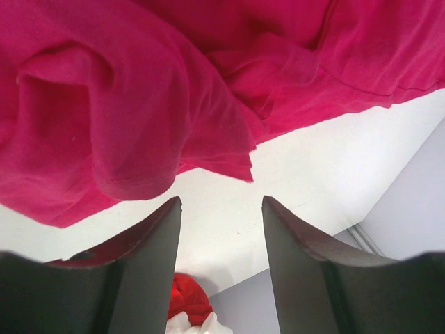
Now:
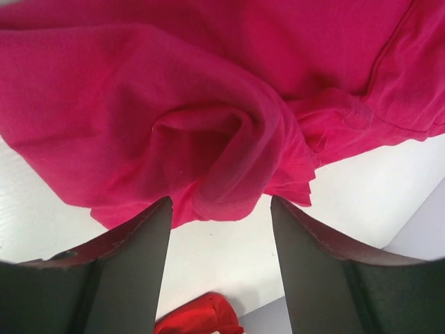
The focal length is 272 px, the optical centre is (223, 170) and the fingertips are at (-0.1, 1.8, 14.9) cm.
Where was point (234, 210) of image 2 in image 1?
[139, 188]
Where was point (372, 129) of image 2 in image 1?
[327, 91]
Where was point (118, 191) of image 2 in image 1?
out of view
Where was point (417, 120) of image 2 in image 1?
[378, 81]
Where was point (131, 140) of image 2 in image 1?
out of view
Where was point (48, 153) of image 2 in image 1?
out of view
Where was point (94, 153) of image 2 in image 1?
out of view
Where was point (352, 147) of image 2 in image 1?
[308, 114]
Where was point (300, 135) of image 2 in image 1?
[226, 92]
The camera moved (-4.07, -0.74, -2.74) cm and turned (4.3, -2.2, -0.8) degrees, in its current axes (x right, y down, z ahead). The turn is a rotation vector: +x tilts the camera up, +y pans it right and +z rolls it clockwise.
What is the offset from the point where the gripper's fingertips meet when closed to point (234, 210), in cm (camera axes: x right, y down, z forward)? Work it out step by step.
Match in image 1: (139, 188)
Lens distortion: small
With the camera's turn undone = (139, 188) rotated by (-4.3, 2.2, 0.8) degrees = (149, 207)
Parallax in x = 149 - 234 = -85 px
Pixels from centre = 149 - 223 = -74 px
Depth = (focal length × move right - pixels from centre × move ahead) / parallax = (272 × (-4.07) - (-74) × (-2.74)) / (-85) = (-1107.04 - 202.76) / (-85) = -1309.8 / (-85) = 15.4 cm
Right of the camera = (x - centre x) × depth / focal length = (234 - 223) × 15.4 / 272 = 0.6 cm
Down from the camera = (y - centre y) × depth / focal length = (210 - 170) × 15.4 / 272 = 2.3 cm
From the fingertips = (right, down, depth) - fingertips = (0.6, 2.3, 15.4) - (-0.1, 1.8, 14.9) = (0.7, 0.5, 0.5) cm
Between the fingers? yes
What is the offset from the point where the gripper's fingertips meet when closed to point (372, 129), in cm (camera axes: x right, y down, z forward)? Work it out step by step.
Match in image 1: (327, 91)
Lens distortion: small
With the camera's turn undone = (327, 91) rotated by (-4.3, 2.2, 0.8) degrees = (338, 113)
Parallax in x = 338 - 372 = -34 px
Pixels from centre = 338 - 223 = 115 px
Depth = (focal length × move right - pixels from centre × move ahead) / parallax = (272 × (-4.07) - 115 × (-2.74)) / (-34) = (-1107.04 - (-315.1)) / (-34) = -791.94 / (-34) = 23.3 cm
Right of the camera = (x - centre x) × depth / focal length = (372 - 223) × 23.3 / 272 = 12.8 cm
Down from the camera = (y - centre y) × depth / focal length = (129 - 170) × 23.3 / 272 = -3.5 cm
From the fingertips = (right, down, depth) - fingertips = (12.8, -3.5, 23.3) - (-0.1, 1.8, 14.9) = (12.9, -5.3, 8.4) cm
Between the fingers? no
